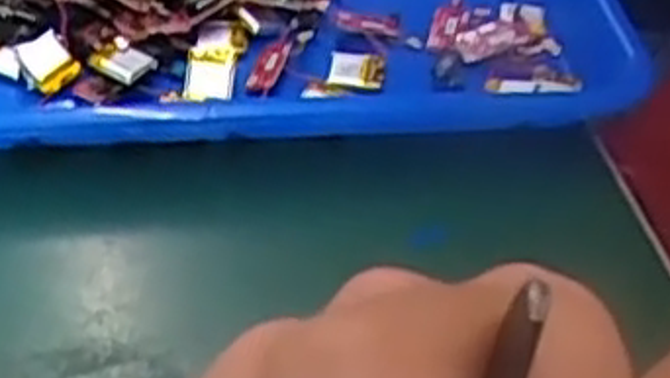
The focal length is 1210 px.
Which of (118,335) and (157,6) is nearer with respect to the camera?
(118,335)

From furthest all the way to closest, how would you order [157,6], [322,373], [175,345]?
[157,6]
[175,345]
[322,373]

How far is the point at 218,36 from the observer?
0.495 meters

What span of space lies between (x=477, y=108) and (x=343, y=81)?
0.186 feet

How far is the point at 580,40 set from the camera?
502 mm

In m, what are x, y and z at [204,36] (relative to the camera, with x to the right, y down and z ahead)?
(-0.053, -0.063, 0.494)

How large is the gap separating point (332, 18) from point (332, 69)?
0.103 ft

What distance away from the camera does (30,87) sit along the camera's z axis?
47.2 cm

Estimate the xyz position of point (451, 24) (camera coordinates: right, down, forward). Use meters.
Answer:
(0.048, -0.069, 0.517)

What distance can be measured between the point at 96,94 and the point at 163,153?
3.7cm

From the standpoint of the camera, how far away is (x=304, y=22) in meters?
0.502

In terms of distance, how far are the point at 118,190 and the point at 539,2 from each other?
0.199 m

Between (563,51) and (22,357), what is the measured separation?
252mm

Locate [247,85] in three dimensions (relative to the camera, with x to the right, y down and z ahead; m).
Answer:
(-0.034, -0.041, 0.478)

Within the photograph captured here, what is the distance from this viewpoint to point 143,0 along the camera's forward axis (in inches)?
19.34

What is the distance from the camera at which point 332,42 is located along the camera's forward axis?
1.652 ft

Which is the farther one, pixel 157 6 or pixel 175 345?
pixel 157 6

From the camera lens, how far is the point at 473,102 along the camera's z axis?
1.495 ft

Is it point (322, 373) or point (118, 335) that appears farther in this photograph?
point (118, 335)

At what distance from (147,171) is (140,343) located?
3.53 inches

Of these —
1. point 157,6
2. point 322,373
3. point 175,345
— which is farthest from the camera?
point 157,6

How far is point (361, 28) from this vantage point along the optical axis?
0.507 metres

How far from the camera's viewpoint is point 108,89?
18.31 inches
